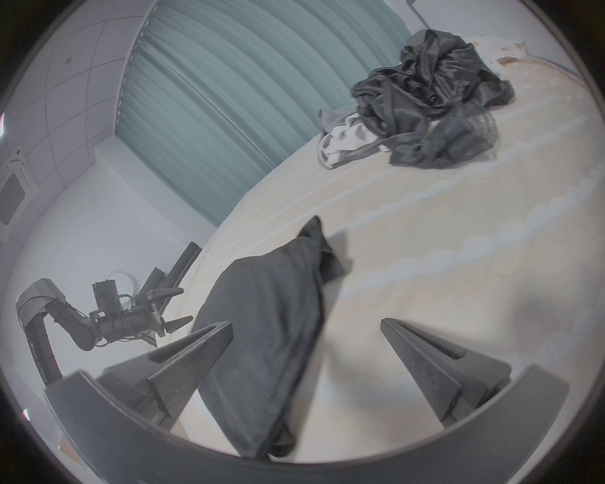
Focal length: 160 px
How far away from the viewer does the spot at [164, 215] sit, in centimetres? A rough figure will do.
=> 195 centimetres
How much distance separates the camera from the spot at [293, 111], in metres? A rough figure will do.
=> 1.15 metres
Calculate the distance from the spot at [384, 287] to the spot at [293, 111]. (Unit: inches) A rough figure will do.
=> 61 inches
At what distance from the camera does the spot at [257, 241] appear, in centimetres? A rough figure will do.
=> 37 centimetres
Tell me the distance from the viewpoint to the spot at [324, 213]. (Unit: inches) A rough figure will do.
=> 9 inches
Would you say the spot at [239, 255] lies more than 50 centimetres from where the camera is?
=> No
